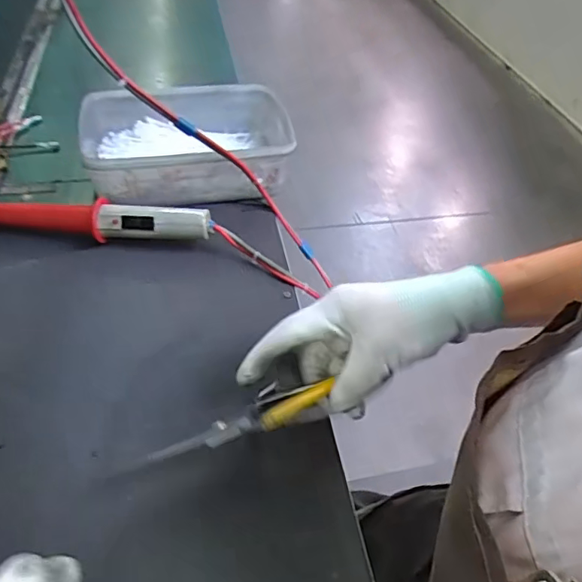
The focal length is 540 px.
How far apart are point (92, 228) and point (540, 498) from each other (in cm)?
45.6

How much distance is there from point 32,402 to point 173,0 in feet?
3.747

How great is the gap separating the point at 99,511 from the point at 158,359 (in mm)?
129

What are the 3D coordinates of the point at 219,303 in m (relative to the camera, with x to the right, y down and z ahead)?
(-0.064, 0.011, 0.484)

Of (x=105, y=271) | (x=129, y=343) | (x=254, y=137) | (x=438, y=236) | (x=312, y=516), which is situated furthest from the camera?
(x=438, y=236)

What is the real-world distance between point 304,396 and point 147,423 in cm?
12.4

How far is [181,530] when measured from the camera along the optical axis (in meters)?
0.350

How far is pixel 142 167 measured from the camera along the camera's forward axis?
0.537m

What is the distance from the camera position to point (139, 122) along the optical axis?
65.2 cm

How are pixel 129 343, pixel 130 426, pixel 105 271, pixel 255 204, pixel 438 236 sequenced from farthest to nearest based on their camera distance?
1. pixel 438 236
2. pixel 255 204
3. pixel 105 271
4. pixel 129 343
5. pixel 130 426

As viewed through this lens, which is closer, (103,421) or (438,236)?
(103,421)

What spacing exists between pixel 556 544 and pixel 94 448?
0.999ft

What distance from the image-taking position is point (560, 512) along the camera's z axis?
19.5cm

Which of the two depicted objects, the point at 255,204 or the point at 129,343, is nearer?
the point at 129,343

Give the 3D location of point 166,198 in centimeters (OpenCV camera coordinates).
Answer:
(-13.4, -10.0, 57.6)

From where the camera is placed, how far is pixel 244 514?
0.360m

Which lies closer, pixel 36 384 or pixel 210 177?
pixel 36 384

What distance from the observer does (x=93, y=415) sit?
40.5 cm

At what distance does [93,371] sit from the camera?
0.431m

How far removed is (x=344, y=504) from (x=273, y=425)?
0.071 meters

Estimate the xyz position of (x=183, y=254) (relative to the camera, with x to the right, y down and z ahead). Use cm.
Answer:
(-10.6, -3.6, 52.6)

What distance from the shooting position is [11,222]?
0.532 m

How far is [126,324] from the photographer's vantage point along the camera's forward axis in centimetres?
46.0
